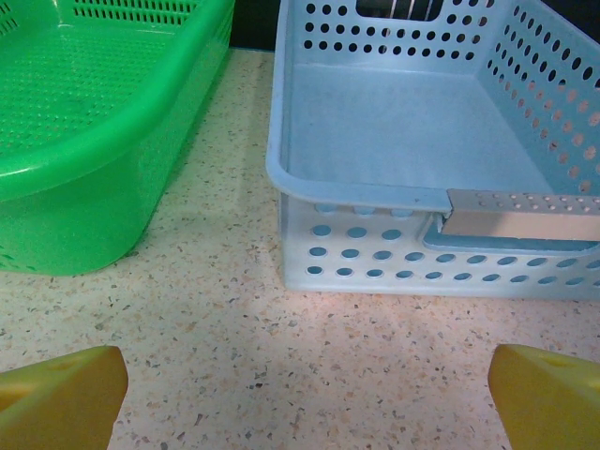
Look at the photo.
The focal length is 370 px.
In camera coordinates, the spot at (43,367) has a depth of 7.9 cm.
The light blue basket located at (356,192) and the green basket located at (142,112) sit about 8.0 cm from each other.
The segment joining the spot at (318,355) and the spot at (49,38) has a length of 41.2 cm.
